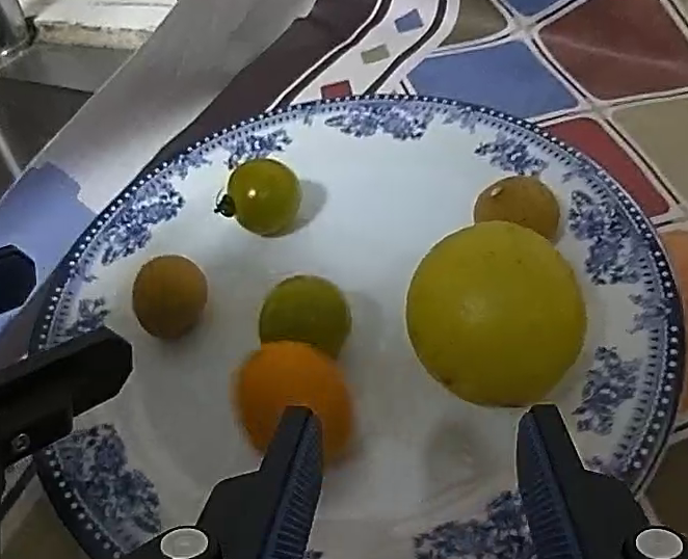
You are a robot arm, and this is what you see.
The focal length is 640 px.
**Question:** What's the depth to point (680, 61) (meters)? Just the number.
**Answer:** 0.275

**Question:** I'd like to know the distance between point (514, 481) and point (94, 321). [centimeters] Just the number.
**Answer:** 15.3

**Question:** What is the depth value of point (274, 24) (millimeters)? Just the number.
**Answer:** 342

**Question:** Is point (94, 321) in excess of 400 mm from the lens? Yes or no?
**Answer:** no

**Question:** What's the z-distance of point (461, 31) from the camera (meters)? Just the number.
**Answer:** 0.327

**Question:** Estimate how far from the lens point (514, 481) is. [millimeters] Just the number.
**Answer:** 160

